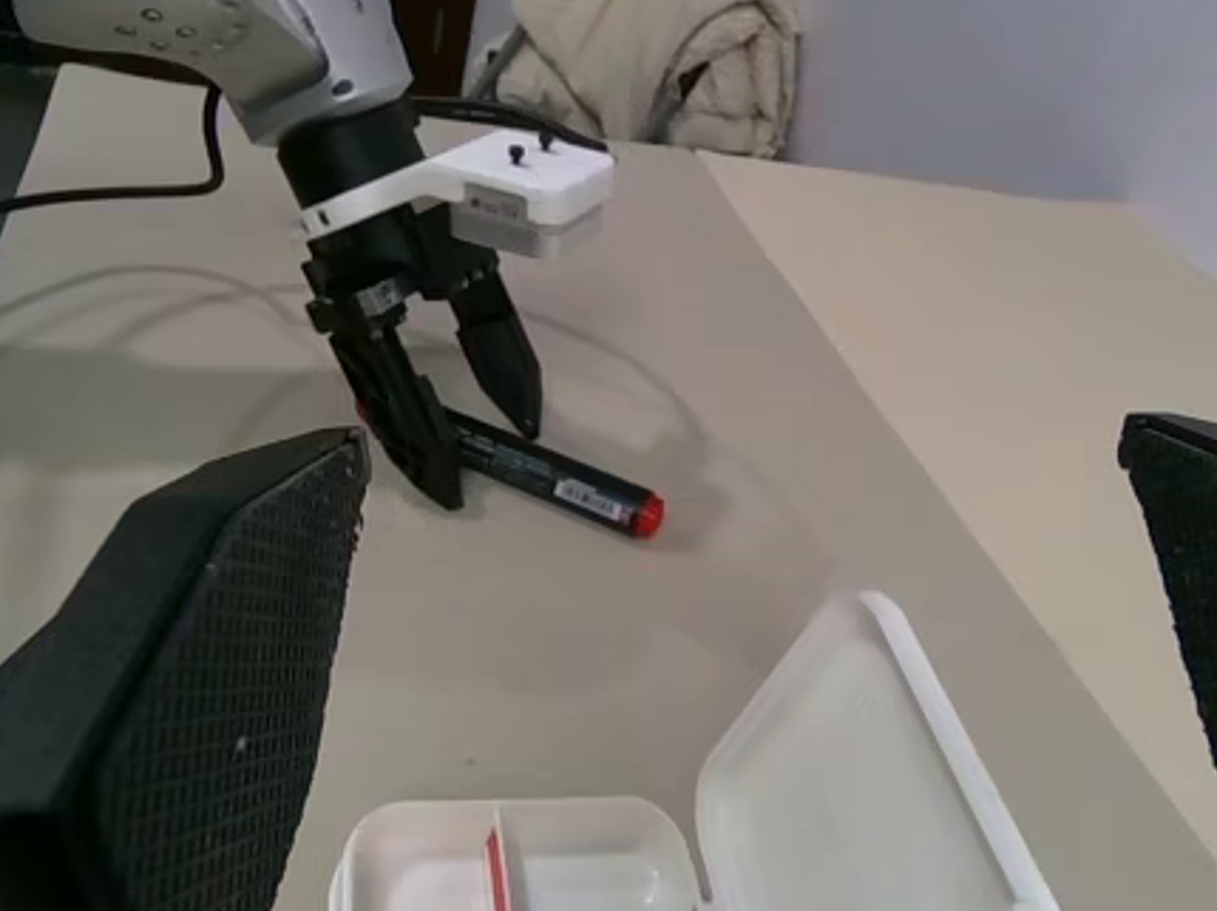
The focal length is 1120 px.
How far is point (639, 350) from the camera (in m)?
0.514
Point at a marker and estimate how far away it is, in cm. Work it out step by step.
Location: (540, 472)
Edge pixels: (459, 440), (662, 523)
Span in pixels = sqrt((662 - 459)^2 + (523 - 440)^2) = 219 px
True span: about 8.0 cm
Distance from the camera = focal length * true span / span in pixels = 1120 * 8.0 / 219 = 40.9 cm
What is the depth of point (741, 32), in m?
1.251
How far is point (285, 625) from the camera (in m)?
0.082
